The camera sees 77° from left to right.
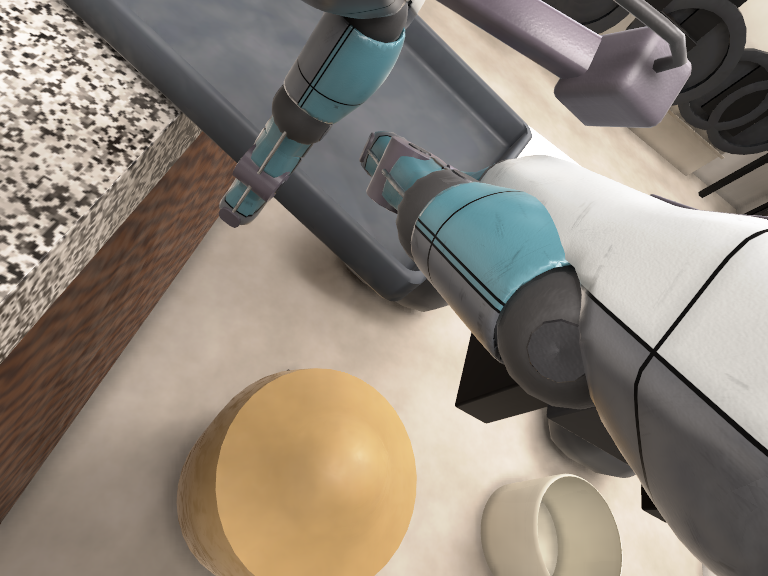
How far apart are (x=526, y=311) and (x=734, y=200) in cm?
404.2

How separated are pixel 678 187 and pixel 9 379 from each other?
346.6 cm

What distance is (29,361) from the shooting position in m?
0.532

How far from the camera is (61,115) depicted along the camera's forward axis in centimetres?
34.9

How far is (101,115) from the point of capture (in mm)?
364

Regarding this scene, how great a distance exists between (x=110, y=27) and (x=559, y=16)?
1.243ft

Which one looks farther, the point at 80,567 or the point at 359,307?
the point at 359,307

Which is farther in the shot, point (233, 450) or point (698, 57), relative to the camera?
point (698, 57)

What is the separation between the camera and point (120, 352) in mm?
1101

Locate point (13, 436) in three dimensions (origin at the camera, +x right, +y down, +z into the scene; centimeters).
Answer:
(-49.9, 20.0, 64.5)

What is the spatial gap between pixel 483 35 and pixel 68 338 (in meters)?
2.621

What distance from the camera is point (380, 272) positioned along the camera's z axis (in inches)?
15.22

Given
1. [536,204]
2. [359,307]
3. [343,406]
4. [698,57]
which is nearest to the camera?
[536,204]

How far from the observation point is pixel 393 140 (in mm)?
172

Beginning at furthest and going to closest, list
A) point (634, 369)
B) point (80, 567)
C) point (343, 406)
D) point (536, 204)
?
point (80, 567) → point (343, 406) → point (536, 204) → point (634, 369)

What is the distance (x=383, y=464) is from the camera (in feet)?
2.481

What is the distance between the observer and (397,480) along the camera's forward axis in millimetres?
824

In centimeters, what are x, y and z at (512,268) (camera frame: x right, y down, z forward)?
(2.7, -0.4, 10.1)

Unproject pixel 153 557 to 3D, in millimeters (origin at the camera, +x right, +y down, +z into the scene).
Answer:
(-481, 562, 999)

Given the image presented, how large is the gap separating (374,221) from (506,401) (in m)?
0.200

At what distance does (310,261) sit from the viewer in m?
1.480

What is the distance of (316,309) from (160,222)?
2.336 feet

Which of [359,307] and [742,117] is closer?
[359,307]
